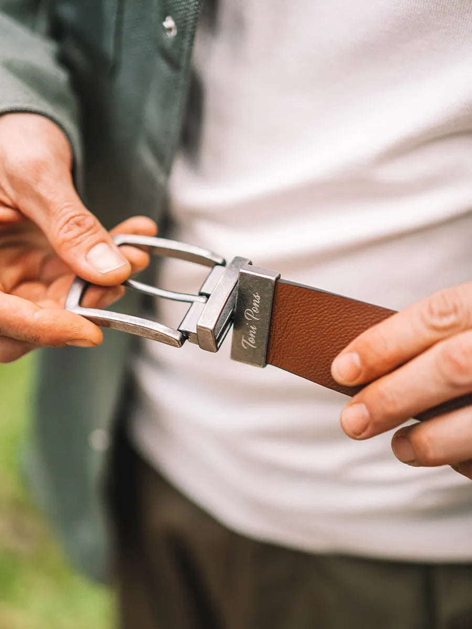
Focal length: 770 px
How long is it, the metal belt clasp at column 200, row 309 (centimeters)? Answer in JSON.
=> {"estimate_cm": 6.4}
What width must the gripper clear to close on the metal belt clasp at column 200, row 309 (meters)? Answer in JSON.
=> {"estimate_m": 0.040}
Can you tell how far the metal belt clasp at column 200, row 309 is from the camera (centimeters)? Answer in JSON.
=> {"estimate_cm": 29.4}
